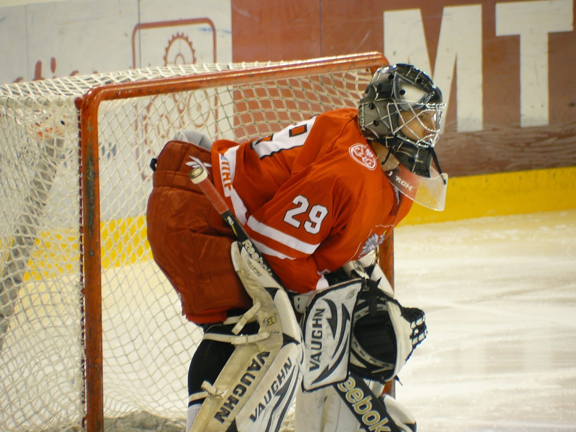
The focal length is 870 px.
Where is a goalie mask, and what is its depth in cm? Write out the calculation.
Pixel: (406, 127)
Edges: (387, 66), (432, 208)
Apparent size = √((432 - 387)² + (208 - 66)²) = 149 px
Real size ≈ 38.8 cm
Depth = focal length × real size / apparent size = 870 × 38.8 / 149 = 226.6 cm
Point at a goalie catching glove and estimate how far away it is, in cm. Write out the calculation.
Pixel: (382, 327)
Edges: (373, 265), (388, 379)
Apparent size = √((388 - 373)² + (379 - 265)²) = 115 px
Real size ≈ 31.3 cm
Depth = focal length × real size / apparent size = 870 × 31.3 / 115 = 236.8 cm
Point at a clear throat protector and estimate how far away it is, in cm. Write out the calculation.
Pixel: (420, 186)
Edges: (384, 172), (445, 196)
Apparent size = √((445 - 384)² + (196 - 172)²) = 66 px
Real size ≈ 17.6 cm
Depth = focal length × real size / apparent size = 870 × 17.6 / 66 = 232.0 cm
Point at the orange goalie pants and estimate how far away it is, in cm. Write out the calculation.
Pixel: (192, 239)
Edges: (166, 144), (216, 321)
Apparent size = √((216 - 166)² + (321 - 144)²) = 184 px
Real size ≈ 46.9 cm
Depth = focal length × real size / apparent size = 870 × 46.9 / 184 = 221.8 cm
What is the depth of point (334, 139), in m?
2.21
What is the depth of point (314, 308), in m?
2.23
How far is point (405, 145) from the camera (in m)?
2.27
